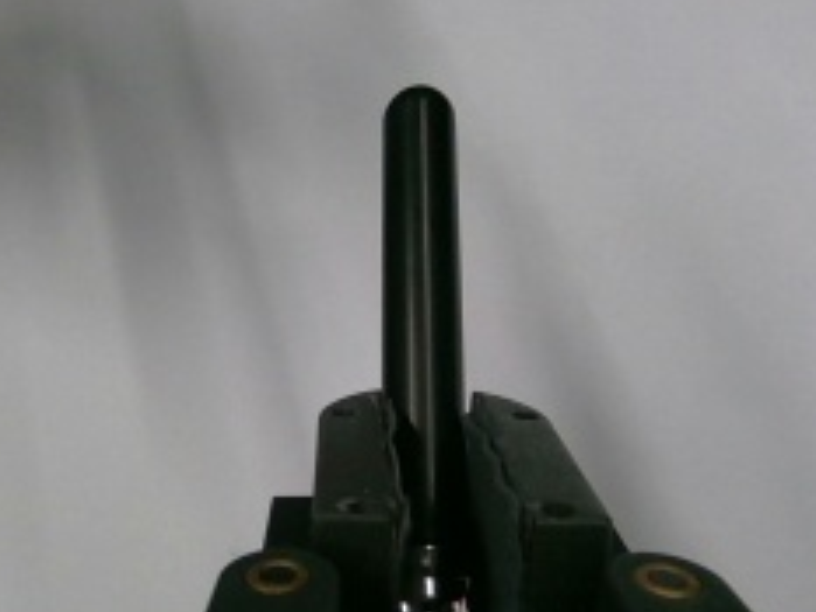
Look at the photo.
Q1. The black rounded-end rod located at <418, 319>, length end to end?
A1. 6cm

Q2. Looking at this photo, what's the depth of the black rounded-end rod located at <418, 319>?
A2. 9cm

